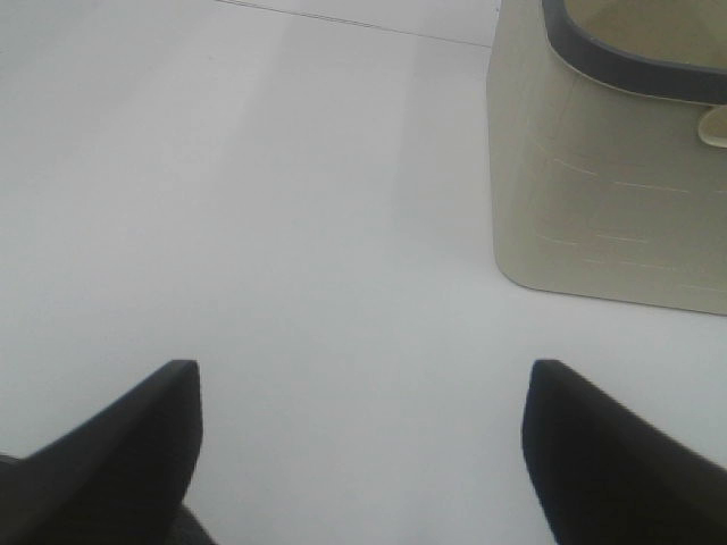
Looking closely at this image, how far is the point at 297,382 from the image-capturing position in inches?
15.05

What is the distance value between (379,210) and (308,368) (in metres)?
0.162

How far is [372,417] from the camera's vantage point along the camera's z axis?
14.58 inches

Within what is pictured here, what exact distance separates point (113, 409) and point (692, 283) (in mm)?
421

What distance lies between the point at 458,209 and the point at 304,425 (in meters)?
0.232

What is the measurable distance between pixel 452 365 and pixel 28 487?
1.137 feet

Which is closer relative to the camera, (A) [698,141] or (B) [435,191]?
(A) [698,141]

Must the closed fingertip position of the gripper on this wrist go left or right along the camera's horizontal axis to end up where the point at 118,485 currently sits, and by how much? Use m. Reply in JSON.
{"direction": "left", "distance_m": 0.035}

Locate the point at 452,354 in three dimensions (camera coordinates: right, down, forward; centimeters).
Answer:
(6.3, 7.2, 40.4)

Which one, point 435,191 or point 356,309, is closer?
point 356,309

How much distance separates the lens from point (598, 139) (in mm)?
325

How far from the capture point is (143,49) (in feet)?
2.018

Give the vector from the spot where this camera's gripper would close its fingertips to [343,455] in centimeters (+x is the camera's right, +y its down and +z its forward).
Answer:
(-1.3, 9.4, 23.3)

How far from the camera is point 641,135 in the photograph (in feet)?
1.037

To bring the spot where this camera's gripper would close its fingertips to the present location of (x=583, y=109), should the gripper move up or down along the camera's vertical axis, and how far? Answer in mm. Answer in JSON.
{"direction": "up", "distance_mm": 111}

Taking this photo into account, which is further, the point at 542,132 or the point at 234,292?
the point at 234,292

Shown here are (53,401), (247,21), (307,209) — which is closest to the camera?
(53,401)

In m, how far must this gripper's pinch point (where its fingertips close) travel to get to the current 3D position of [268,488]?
0.250

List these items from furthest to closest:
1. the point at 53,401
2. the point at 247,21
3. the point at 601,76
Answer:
the point at 247,21 > the point at 53,401 > the point at 601,76

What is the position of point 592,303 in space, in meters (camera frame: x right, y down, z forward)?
(0.176, 0.039, 0.441)

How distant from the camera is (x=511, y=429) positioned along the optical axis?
371mm

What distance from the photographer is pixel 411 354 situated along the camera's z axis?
1.317 feet

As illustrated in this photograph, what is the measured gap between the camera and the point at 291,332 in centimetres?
40.7

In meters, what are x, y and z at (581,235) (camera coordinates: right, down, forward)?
(0.147, -0.012, 0.388)

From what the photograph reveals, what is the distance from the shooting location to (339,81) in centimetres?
60.4

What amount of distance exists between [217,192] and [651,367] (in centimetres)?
36.5

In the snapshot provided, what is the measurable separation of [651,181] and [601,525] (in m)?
0.298
